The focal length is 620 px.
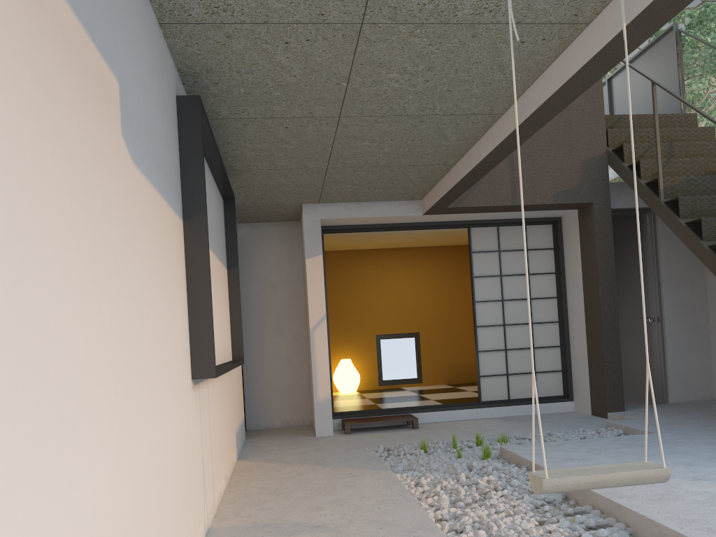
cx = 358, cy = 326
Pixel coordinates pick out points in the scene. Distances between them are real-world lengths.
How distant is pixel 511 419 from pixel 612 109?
14.4 ft

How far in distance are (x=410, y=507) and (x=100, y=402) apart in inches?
84.6

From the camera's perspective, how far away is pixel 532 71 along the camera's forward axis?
10.2 feet

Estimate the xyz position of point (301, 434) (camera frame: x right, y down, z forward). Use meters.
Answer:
(-0.54, 1.04, 5.96)

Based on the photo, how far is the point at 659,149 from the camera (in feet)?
16.7

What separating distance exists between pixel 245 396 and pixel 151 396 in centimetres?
463

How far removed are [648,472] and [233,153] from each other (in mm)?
3204

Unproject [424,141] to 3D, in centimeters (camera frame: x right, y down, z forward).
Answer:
(45, -124, 414)

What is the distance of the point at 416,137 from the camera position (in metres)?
4.04

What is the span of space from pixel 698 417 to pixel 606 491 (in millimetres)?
2640

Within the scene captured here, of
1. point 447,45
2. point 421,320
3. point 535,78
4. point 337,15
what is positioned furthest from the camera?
point 421,320

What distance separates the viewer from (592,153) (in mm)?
5824

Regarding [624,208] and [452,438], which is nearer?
[452,438]

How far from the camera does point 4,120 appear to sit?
99 cm

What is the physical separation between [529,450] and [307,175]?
263cm

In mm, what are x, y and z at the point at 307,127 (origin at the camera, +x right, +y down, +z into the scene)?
(-306, -1204, 3731)

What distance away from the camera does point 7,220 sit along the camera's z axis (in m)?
0.98

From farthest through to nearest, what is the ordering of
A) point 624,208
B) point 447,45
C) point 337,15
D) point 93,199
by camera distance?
point 624,208
point 447,45
point 337,15
point 93,199

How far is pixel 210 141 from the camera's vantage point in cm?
334

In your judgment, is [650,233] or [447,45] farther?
[650,233]

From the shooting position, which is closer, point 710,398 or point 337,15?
point 337,15

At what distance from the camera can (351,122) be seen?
369 cm

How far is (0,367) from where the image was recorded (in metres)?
0.92
